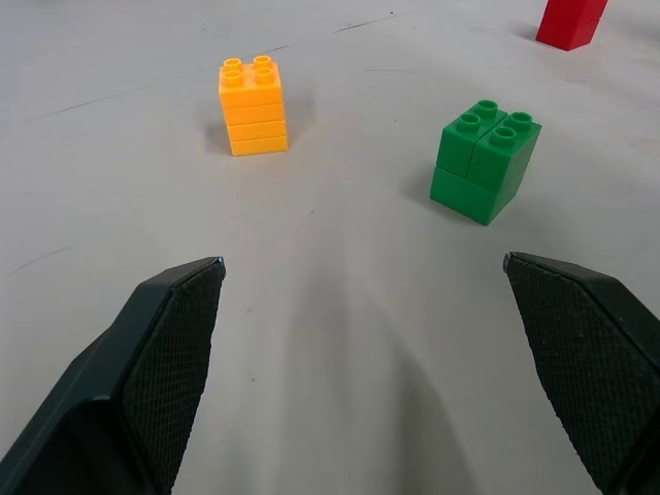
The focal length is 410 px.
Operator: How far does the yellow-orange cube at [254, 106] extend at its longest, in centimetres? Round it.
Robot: 5
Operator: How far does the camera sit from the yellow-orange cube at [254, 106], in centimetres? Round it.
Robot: 22
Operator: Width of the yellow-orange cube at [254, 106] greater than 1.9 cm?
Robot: yes
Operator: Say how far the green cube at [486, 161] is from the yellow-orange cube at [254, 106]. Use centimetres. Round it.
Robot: 12
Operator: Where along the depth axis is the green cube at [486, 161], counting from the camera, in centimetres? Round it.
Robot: 17
